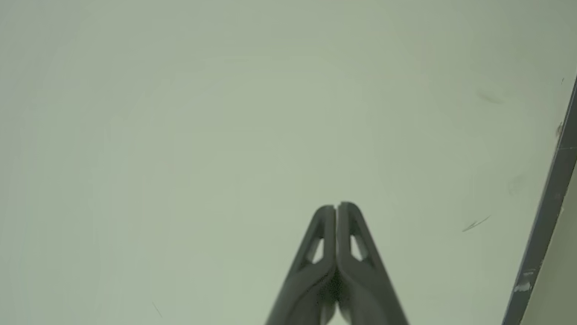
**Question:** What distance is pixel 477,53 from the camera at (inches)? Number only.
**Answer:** 19.8

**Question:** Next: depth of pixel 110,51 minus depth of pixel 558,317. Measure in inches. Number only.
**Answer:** -6.3

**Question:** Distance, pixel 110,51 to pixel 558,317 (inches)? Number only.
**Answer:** 34.9

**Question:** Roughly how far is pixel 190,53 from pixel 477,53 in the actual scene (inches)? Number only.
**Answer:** 15.1

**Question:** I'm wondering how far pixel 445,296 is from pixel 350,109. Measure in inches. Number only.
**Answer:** 19.2

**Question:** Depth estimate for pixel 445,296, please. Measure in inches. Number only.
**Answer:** 29.5

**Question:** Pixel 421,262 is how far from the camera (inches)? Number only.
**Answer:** 27.5

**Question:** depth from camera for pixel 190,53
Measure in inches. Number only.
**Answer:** 19.6

